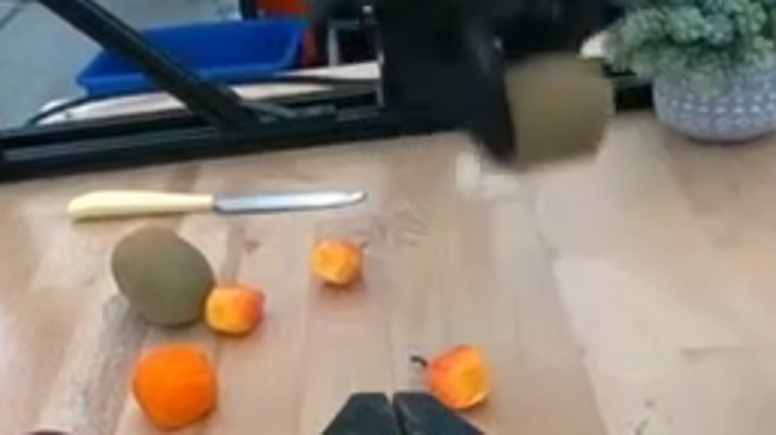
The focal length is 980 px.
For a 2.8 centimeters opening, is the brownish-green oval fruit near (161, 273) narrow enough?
No.
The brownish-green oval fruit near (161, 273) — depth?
Depth: 0.556 meters.
